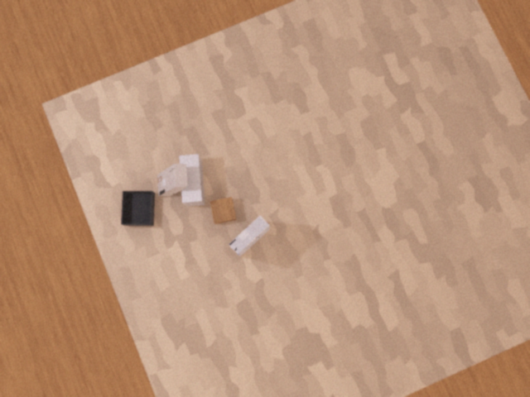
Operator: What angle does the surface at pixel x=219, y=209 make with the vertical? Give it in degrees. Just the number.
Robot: 90
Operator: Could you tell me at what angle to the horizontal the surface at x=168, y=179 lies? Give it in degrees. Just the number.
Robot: 61
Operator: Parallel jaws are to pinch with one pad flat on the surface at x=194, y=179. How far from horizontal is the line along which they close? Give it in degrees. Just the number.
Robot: 90
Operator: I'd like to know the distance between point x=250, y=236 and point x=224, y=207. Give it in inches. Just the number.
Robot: 4.7
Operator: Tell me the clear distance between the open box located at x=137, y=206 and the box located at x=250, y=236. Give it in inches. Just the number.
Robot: 6.9
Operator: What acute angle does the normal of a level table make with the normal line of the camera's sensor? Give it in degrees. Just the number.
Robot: 8
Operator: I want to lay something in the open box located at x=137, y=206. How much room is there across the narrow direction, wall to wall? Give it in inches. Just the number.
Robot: 2.3
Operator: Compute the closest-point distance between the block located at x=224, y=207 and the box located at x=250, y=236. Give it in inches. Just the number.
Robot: 1.4
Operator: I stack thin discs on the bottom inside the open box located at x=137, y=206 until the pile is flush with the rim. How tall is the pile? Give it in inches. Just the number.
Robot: 1.1
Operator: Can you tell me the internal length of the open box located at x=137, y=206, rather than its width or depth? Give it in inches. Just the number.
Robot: 2.7
